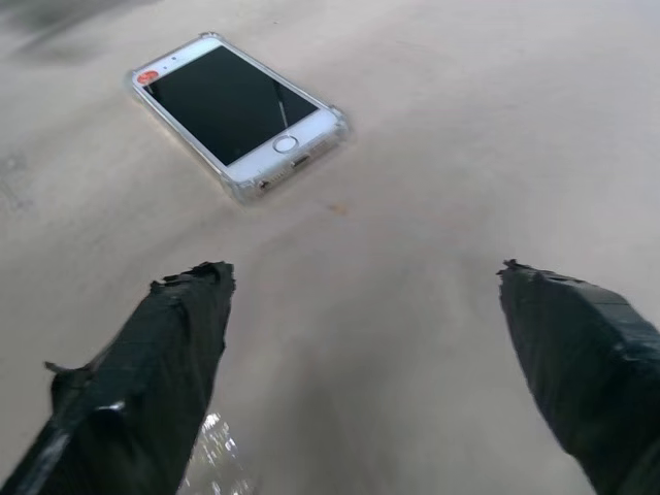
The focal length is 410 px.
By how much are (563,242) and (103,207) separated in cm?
17.7

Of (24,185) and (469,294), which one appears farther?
(24,185)

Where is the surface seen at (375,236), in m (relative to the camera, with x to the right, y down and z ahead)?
(0.018, -0.004, 0.144)

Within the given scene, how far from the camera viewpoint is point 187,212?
0.164 meters

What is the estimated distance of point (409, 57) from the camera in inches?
7.92

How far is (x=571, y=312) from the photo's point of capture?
73 millimetres

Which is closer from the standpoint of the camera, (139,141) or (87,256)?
(87,256)

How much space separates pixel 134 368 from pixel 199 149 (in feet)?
0.454

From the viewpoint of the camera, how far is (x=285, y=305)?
0.429 feet

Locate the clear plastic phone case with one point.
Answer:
[248, 189]

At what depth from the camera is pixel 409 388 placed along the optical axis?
110 mm

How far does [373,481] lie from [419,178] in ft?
0.342

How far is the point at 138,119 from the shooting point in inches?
8.16

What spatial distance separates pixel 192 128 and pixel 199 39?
0.275ft

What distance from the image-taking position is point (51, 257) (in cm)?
16.0

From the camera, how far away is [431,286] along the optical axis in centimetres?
12.8

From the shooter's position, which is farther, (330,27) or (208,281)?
(330,27)

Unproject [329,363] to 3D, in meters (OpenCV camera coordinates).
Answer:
(0.001, 0.034, 0.119)
